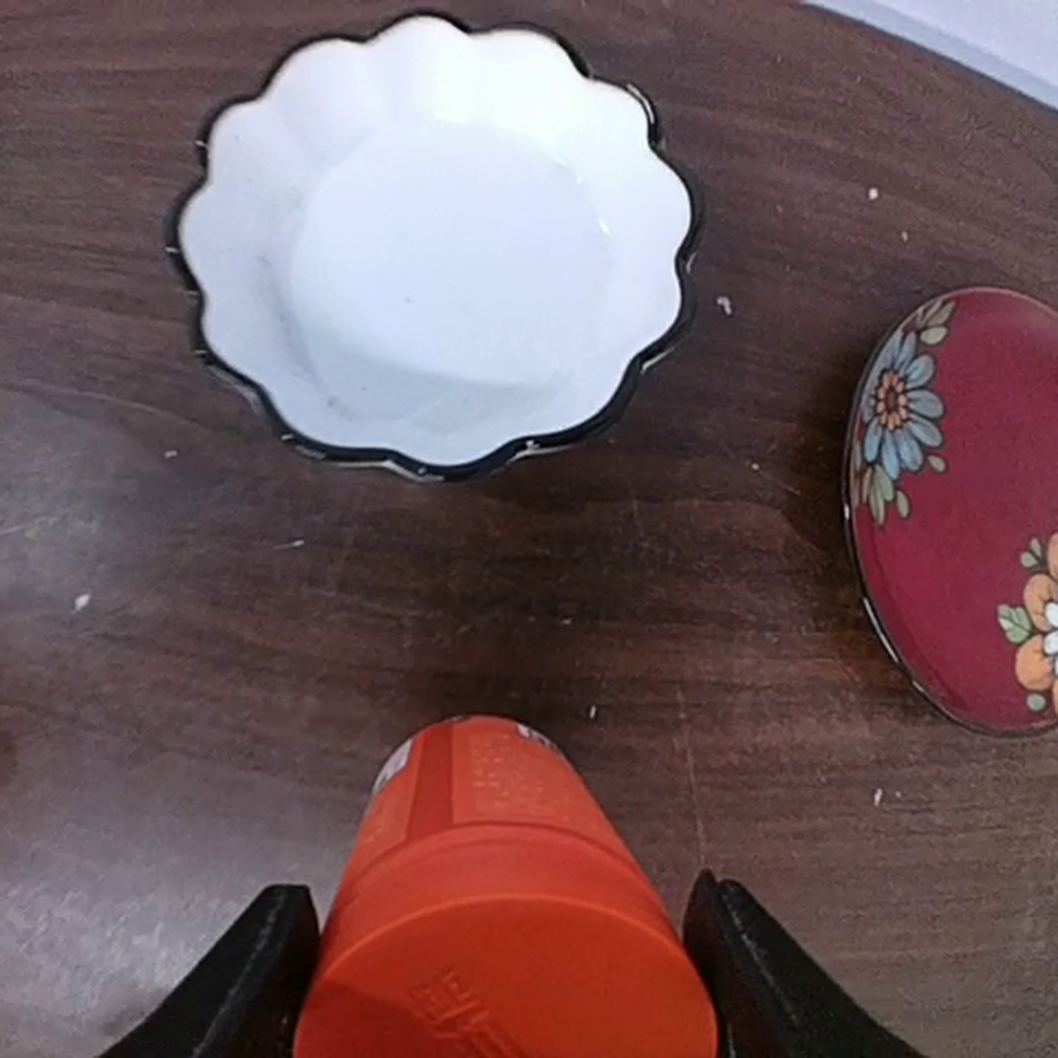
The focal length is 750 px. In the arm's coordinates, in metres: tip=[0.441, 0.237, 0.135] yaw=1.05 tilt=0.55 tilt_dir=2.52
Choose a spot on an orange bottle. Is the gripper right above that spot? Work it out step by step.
Orange bottle: pixel (497, 926)
Spot straight below the gripper: (503, 924)
Error right in the image ~ -0.001 m
Error up in the image ~ 0.008 m
Image right, in the arm's axes = (cos(yaw), sin(yaw)) = (cos(1.05), sin(1.05)) = (0.498, 0.867)
Image up, in the arm's axes = (-sin(yaw), cos(yaw)) = (-0.867, 0.498)
Move = error right * image right + error up * image up = -0.001 * (0.498, 0.867) + 0.008 * (-0.867, 0.498) = (-0.007, 0.003) m
New position = tip + move = (0.441, 0.237) + (-0.007, 0.003) = (0.434, 0.240) m
Length of the move = sqrt((-0.007)**2 + 0.003**2) = 0.008 m
Lined up (within 0.02 m)? 0.008 < 0.02, so yes
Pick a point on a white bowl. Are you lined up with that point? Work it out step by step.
White bowl: pixel (439, 230)
Spot straight below the gripper: (503, 924)
Error right in the image ~ -0.009 m
Error up in the image ~ 0.161 m
Image right, in the arm's axes = (cos(yaw), sin(yaw)) = (cos(1.05), sin(1.05)) = (0.498, 0.867)
Image up, in the arm's axes = (-sin(yaw), cos(yaw)) = (-0.867, 0.498)
Move = error right * image right + error up * image up = -0.009 * (0.498, 0.867) + 0.161 * (-0.867, 0.498) = (-0.144, 0.072) m
New position = tip + move = (0.441, 0.237) + (-0.144, 0.072) = (0.297, 0.309) m
Length of the move = sqrt((-0.144)**2 + 0.072**2) = 0.161 m
Lined up (within 0.02 m)? 0.161 >= 0.02, so no
